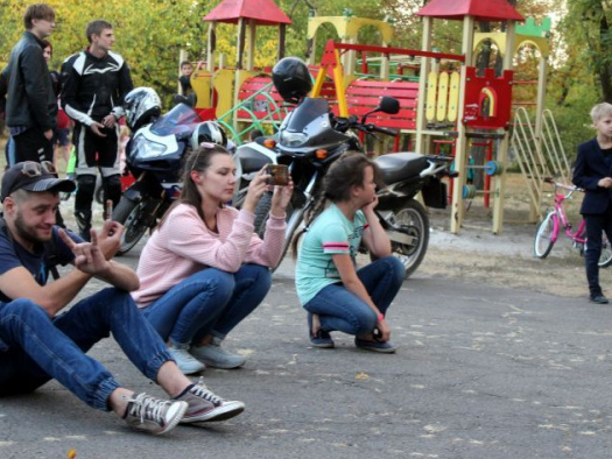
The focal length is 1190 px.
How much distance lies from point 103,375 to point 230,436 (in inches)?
22.5

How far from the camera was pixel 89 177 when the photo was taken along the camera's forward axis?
35.8 ft

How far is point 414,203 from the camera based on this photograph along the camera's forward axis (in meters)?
10.8

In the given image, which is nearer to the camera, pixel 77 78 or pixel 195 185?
pixel 195 185

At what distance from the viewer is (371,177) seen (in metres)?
6.83

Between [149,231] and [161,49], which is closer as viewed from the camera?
[149,231]

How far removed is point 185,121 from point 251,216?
469 cm

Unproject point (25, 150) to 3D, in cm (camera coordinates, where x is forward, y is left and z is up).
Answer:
(1023, 241, 68)

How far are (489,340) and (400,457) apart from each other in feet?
10.5

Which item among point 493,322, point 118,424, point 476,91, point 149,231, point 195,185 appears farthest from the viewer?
point 476,91

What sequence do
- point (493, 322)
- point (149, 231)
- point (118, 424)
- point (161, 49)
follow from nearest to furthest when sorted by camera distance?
1. point (118, 424)
2. point (493, 322)
3. point (149, 231)
4. point (161, 49)

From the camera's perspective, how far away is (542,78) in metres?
19.7

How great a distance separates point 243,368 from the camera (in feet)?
20.4

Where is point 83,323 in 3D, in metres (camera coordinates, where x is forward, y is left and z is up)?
(4.85, 0.91, -0.38)

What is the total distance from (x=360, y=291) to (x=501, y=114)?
1020 centimetres

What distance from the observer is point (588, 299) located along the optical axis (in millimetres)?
10282

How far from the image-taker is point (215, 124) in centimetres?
1013

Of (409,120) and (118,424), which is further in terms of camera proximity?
(409,120)

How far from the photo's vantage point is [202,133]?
9.88m

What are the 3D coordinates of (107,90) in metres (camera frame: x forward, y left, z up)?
(10.92, 1.82, 1.28)

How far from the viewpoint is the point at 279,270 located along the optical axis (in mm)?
10694

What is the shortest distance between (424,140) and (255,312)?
9344 millimetres

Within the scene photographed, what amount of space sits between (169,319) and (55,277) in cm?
74
